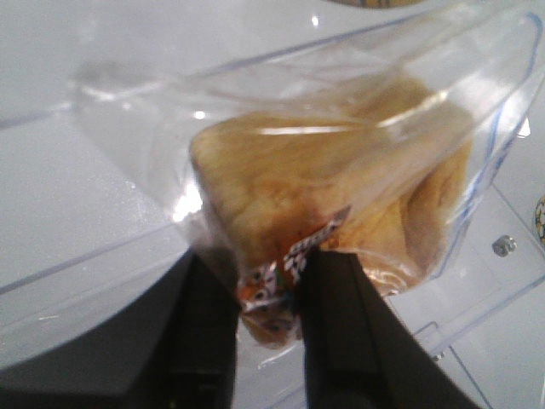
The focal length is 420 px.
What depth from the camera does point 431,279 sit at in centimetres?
29.2

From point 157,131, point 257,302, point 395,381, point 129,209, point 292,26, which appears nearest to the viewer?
point 395,381

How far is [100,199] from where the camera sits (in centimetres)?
27.5

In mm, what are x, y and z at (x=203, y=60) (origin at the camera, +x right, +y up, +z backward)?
(-58, 105, -352)

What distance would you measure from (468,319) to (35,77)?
0.354m

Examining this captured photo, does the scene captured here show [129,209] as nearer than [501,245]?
Yes

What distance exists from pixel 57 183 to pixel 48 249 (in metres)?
0.045

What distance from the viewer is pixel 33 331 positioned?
232 millimetres

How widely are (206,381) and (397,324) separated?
0.128 feet

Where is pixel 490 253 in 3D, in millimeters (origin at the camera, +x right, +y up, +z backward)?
(163, -51, -315)

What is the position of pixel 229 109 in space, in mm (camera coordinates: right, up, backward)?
(-34, 58, -320)

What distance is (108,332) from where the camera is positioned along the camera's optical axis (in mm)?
74

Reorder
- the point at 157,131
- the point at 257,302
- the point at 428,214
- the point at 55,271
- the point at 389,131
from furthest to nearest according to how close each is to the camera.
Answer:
the point at 157,131 → the point at 55,271 → the point at 389,131 → the point at 428,214 → the point at 257,302

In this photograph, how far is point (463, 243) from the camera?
1.039 feet

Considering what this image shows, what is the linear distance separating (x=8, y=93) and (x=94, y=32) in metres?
0.084

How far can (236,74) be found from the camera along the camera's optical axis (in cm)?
34.6

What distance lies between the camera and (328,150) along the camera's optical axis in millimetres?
166

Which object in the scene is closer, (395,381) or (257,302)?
(395,381)

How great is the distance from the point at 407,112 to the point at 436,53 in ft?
0.531

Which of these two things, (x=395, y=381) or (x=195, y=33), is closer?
(x=395, y=381)

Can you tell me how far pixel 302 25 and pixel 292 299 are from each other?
13.23 inches

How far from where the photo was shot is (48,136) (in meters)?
0.290

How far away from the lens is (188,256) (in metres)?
0.110
